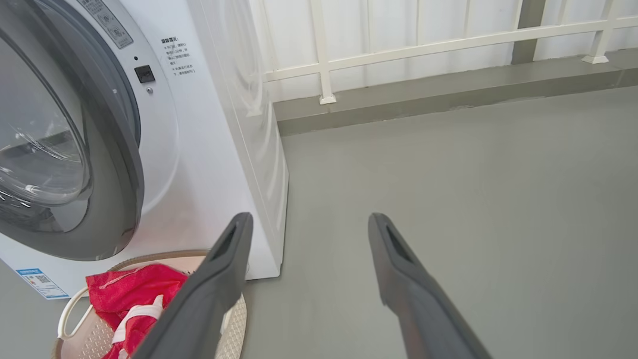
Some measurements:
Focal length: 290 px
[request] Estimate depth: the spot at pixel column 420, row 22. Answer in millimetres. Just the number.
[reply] 1290
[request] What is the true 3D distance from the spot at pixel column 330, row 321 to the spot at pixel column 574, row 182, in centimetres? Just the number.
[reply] 76.2
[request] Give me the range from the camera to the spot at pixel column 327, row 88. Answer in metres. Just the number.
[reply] 1.374
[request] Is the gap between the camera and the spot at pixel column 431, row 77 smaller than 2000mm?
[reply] yes
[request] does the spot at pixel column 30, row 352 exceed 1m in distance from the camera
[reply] no
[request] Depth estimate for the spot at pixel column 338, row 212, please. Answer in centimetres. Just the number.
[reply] 84.5
